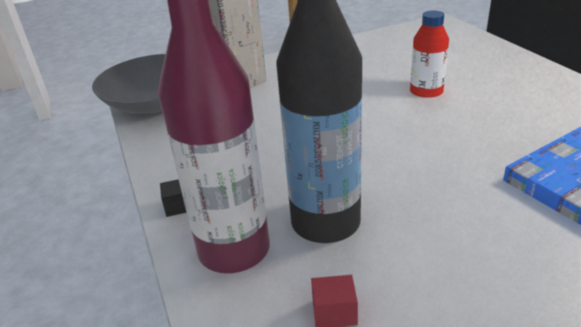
Does the block at <334, 301> sit beyond the 73 cm mark from the camera? Return a boolean.
False
Can you tell me which is farther away, the spot at <312, 128> or the spot at <270, 176>? Answer in a sentence.
Between the spot at <270, 176> and the spot at <312, 128>, the one that lies farther from the camera is the spot at <270, 176>.
Could you estimate how far the bottle at <429, 56> is from the camera? Answer in a sentence.
From where the picture was taken, the bottle at <429, 56> is about 72.5 cm away.
Identify whichever of the spot at <227, 84> and the spot at <552, 172> lies farther from the camera. Answer in a sentence.
Of the spot at <227, 84> and the spot at <552, 172>, the one sitting further away is the spot at <552, 172>.
Depth to the spot at <240, 26>, please. Answer in a sentence.
The spot at <240, 26> lies at roughly 76.9 cm from the camera.
Which is farther away in this picture, the spot at <155, 104> or the spot at <133, 75>? Answer in a sentence.
For the spot at <155, 104> versus the spot at <133, 75>, the deeper object is the spot at <133, 75>.
